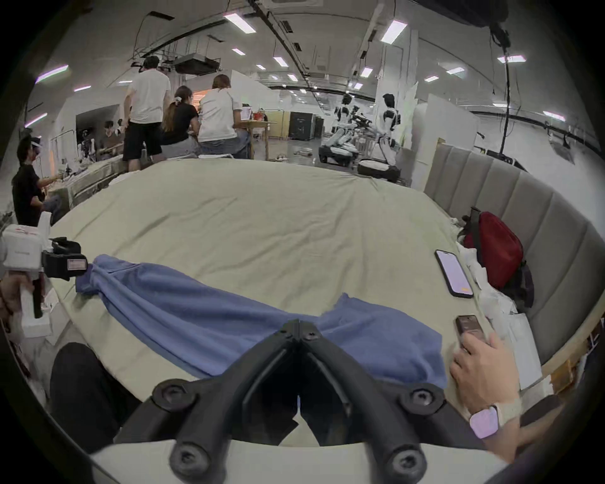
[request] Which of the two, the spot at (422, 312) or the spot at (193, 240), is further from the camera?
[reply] spot at (193, 240)
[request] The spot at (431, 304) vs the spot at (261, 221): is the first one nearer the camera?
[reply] yes
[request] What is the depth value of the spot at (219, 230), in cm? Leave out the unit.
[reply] 39.4
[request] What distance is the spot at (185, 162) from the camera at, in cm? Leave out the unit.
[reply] 98.9
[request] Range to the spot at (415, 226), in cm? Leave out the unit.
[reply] 53.1
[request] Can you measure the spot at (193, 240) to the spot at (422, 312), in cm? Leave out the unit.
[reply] 48.5
